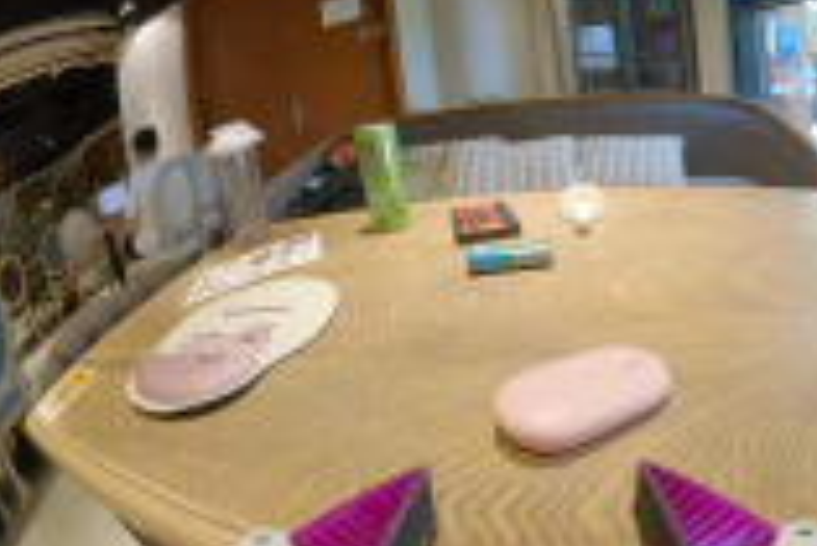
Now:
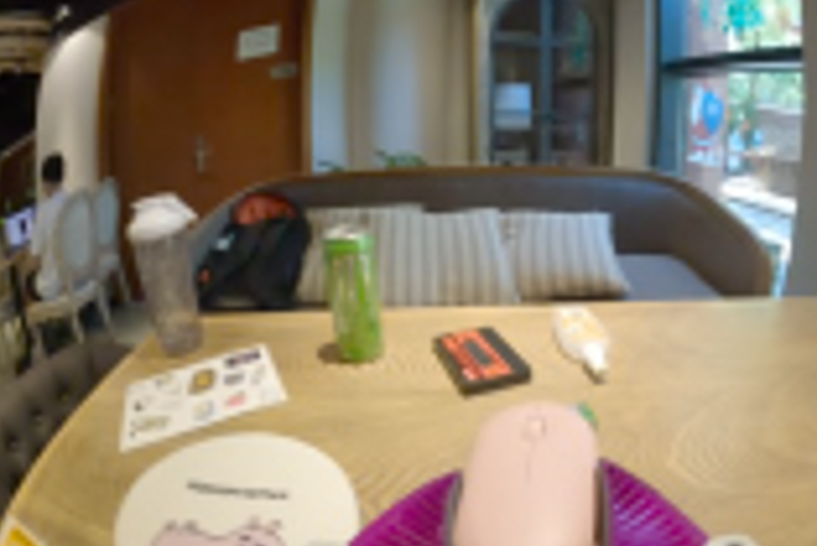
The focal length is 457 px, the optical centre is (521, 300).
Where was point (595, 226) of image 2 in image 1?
[666, 148]
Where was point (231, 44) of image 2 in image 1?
[315, 13]
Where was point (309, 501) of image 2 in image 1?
[302, 310]
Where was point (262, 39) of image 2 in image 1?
[345, 5]
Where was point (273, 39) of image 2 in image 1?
[355, 4]
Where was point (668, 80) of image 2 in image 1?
[743, 14]
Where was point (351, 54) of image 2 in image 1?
[434, 11]
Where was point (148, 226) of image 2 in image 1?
[220, 146]
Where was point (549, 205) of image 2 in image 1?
[621, 130]
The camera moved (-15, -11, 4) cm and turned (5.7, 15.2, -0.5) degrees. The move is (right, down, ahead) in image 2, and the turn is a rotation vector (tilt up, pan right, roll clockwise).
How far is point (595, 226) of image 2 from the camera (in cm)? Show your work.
Same point in image 1: (666, 148)
Lens distortion: too large to triangulate
Depth ≈ 142.7 cm
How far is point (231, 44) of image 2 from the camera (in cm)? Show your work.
Same point in image 1: (315, 13)
Lens distortion: too large to triangulate
Depth ≈ 226.6 cm
